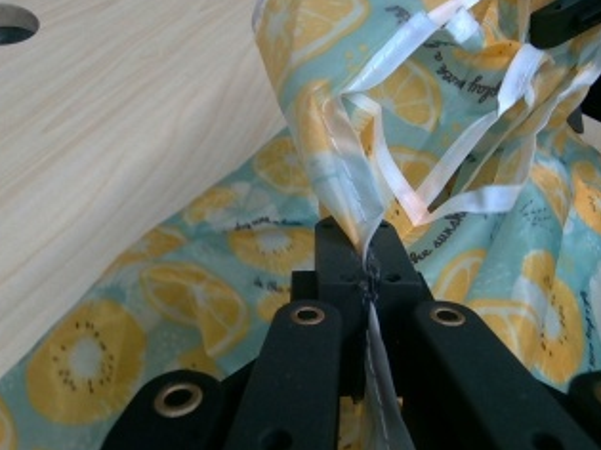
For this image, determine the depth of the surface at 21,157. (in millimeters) 241 millimeters.
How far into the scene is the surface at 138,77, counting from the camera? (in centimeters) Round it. 30 centimeters.
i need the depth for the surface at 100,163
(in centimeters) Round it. 25 centimeters.
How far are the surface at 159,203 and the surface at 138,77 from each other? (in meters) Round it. 0.11 meters.
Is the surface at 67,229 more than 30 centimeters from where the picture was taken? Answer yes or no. No.
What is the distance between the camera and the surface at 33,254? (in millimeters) 212 millimeters.
